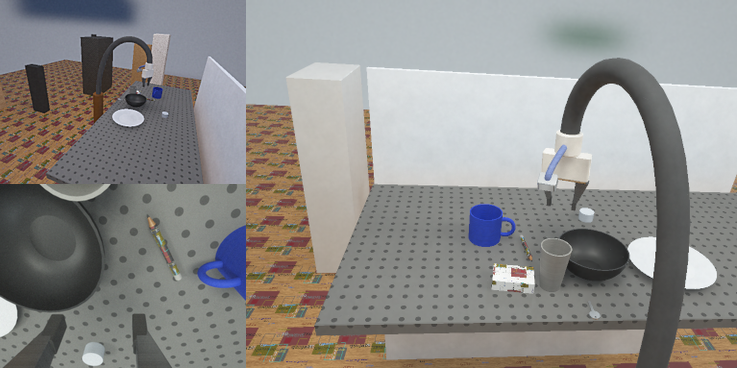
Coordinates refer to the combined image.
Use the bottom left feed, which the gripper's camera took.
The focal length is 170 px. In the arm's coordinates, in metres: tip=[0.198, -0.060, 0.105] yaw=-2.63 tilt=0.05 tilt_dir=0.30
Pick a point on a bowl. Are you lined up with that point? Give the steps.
Bowl: pixel (47, 250)
Spot straight below the gripper: (116, 249)
Offset right in the image ≈ -0.103 m
Offset up in the image ≈ 0.000 m
Image right, in the arm's axes = (cos(yaw), sin(yaw)) = (cos(-2.63), sin(-2.63)) = (-0.872, -0.490)
Image up, in the arm's axes = (-sin(yaw), cos(yaw)) = (0.490, -0.872)
Move = offset right · image right + offset up · image up = -0.103 · (-0.872, -0.490) + 0.000 · (0.490, -0.872) = (0.090, 0.050) m
New position = tip + move = (0.198, -0.060) + (0.090, 0.050) = (0.288, -0.010) m
Length of the move = √(0.090² + 0.050²) = 0.103 m
Lined up (within 0.02 m)? 0.103 ≥ 0.02, so no
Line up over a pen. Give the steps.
Pen: pixel (164, 248)
Spot straight below the gripper: (116, 249)
Offset right in the image ≈ 0.067 m
Offset up in the image ≈ 0.005 m
Image right, in the arm's axes = (cos(yaw), sin(yaw)) = (cos(-2.63), sin(-2.63)) = (-0.872, -0.490)
Image up, in the arm's axes = (-sin(yaw), cos(yaw)) = (0.490, -0.872)
Move = offset right · image right + offset up · image up = 0.067 · (-0.872, -0.490) + 0.005 · (0.490, -0.872) = (-0.056, -0.037) m
New position = tip + move = (0.198, -0.060) + (-0.056, -0.037) = (0.142, -0.097) m
Length of the move = √((-0.056)² + (-0.037)²) = 0.067 m
Lined up to begin with (within 0.02 m)? 0.067 ≥ 0.02, so no
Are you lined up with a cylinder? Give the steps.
Cylinder: pixel (93, 354)
Spot straight below the gripper: (116, 249)
Offset right in the image ≈ -0.052 m
Offset up in the image ≈ -0.211 m
Image right, in the arm's axes = (cos(yaw), sin(yaw)) = (cos(-2.63), sin(-2.63)) = (-0.872, -0.490)
Image up, in the arm's axes = (-sin(yaw), cos(yaw)) = (0.490, -0.872)
Move = offset right · image right + offset up · image up = -0.052 · (-0.872, -0.490) + (-0.211) · (0.490, -0.872) = (-0.058, 0.209) m
New position = tip + move = (0.198, -0.060) + (-0.058, 0.209) = (0.140, 0.149) m
Length of the move = √((-0.058)² + 0.209²) = 0.217 m
Lined up (within 0.02 m)? 0.217 ≥ 0.02, so no
